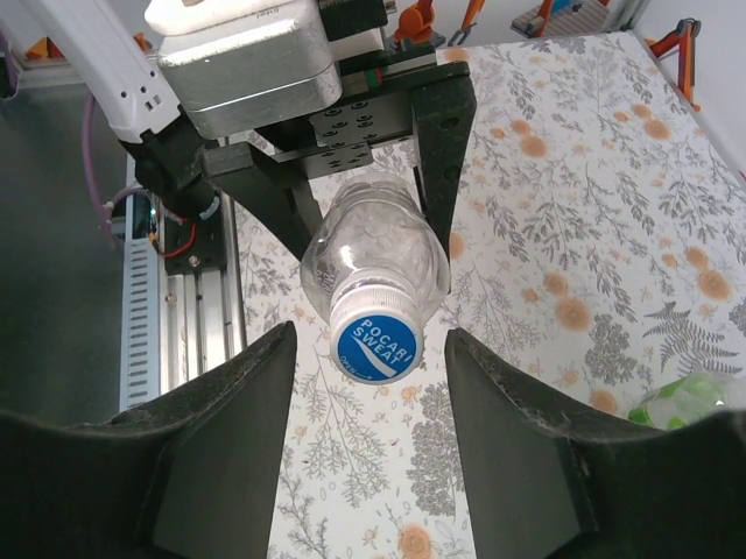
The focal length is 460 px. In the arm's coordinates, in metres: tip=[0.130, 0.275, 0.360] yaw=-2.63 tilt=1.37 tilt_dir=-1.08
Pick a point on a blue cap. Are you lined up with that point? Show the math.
Blue cap: at (375, 344)
Going straight down, the gripper lands at: (369, 336)
Gap right in the image ~ 0.002 m
Gap up in the image ~ -0.005 m
Image right, in the arm's axes = (cos(yaw), sin(yaw)) = (cos(-2.63), sin(-2.63)) = (-0.872, -0.490)
Image up, in the arm's axes = (-sin(yaw), cos(yaw)) = (0.490, -0.872)
Move = gap right * image right + gap up * image up = 0.002 * (-0.872, -0.490) + (-0.005) * (0.490, -0.872) = (-0.004, 0.003) m
Goal = tip + move = (0.130, 0.275) + (-0.004, 0.003) = (0.126, 0.278) m
Distance to move = sqrt((-0.004)**2 + 0.003**2) = 0.005 m
Lined up (within 0.02 m)? 0.005 < 0.02, so yes
